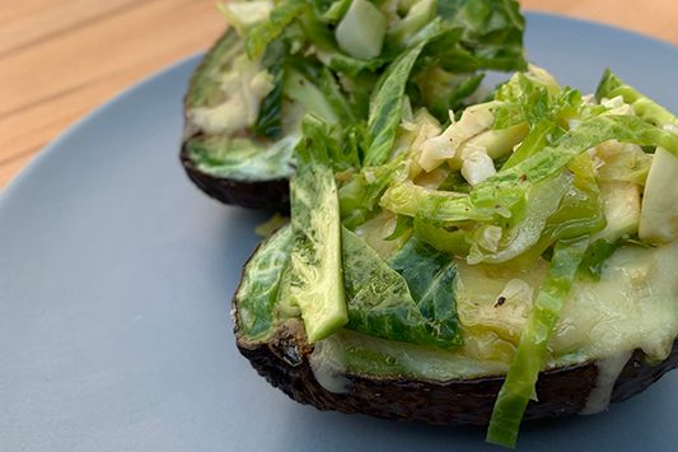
**How far is the baked avocado half at (492, 262) located from the spot at (592, 372)?**
2.7 cm.

**Which one is less deep in the scene, the spot at (199, 271) or the spot at (609, 297)?
[A] the spot at (199, 271) [B] the spot at (609, 297)**
B

**I'd like to know the distance between the chopped green leaf at (316, 236) and the spot at (541, 173).
[A] 2.5 cm [B] 1.2 cm [C] 0.6 cm [D] 5.0 cm**
D

**How much distance separates the camera from the baked avocado half at (492, 262)?
[A] 14.2 cm [B] 7.9 cm [C] 4.4 cm [D] 25.4 cm**
D

**Check whether the distance from the camera to the chopped green leaf at (316, 236) is below 17 cm.
[A] No [B] Yes**
A

**how far apart the spot at (609, 297) and the spot at (199, 271)
[A] 4.9 cm [B] 7.1 cm [C] 10.4 cm**
C

**please estimate depth for the spot at (541, 173)
[A] 6.7 cm [B] 49.8 cm [C] 25.5 cm [D] 13.1 cm**
C

**camera to the spot at (592, 372) distance pls
[A] 25.1 cm [B] 113.6 cm [C] 53.4 cm**
A

